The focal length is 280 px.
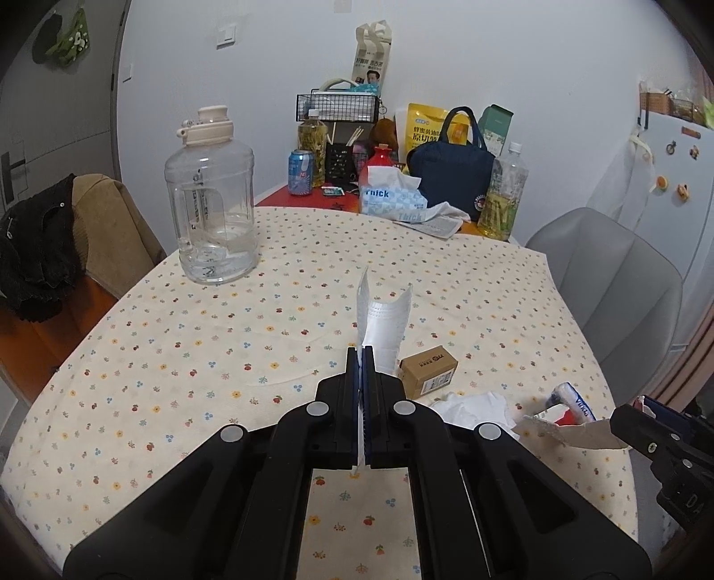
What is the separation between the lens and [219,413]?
0.191 metres

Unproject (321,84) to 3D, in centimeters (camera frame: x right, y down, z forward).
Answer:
(-12.6, -71.5, 77.6)

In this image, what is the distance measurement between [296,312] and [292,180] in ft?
1.527

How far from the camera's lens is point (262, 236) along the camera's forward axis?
46.1 centimetres

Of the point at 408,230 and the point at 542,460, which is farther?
the point at 408,230

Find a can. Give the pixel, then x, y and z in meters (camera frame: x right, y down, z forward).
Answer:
(301,171), at (-0.138, -0.284, 0.636)

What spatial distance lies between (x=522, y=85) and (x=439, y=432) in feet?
3.692

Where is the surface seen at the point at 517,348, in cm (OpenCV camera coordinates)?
(19.6, 7.7, 28.7)

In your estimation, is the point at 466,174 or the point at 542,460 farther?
the point at 466,174

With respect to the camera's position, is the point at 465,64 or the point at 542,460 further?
the point at 465,64

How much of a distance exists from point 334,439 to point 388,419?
0.018m

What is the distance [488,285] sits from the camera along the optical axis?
0.397 meters

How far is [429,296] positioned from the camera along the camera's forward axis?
0.359m

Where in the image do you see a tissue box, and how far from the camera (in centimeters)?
[393,198], 54.6 centimeters

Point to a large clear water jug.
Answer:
(212, 200)

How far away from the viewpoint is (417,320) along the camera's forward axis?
1.036ft

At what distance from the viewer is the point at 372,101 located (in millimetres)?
696

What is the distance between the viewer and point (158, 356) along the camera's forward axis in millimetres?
223

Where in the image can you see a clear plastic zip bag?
(383,319)

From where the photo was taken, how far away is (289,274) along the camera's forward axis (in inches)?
14.52

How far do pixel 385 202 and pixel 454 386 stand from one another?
0.404 metres
